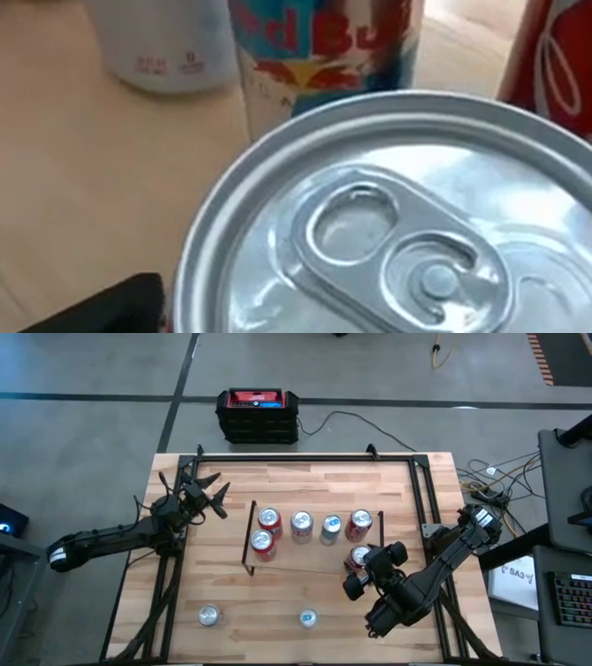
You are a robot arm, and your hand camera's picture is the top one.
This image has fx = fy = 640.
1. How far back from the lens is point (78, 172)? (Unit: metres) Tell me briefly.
By my estimate, point (78, 172) is 0.234 m from the camera.
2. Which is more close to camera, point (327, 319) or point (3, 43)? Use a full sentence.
Between point (327, 319) and point (3, 43), the lens is nearest to point (327, 319).
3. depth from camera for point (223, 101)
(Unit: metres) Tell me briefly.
Point (223, 101) appears at a camera distance of 0.252 m.
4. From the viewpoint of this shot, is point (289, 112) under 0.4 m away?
Yes
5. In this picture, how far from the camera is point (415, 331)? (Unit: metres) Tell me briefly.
The z-distance from the camera to point (415, 331) is 0.070 m.
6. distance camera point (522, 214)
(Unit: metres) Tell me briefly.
The camera depth at point (522, 214) is 0.080 m.
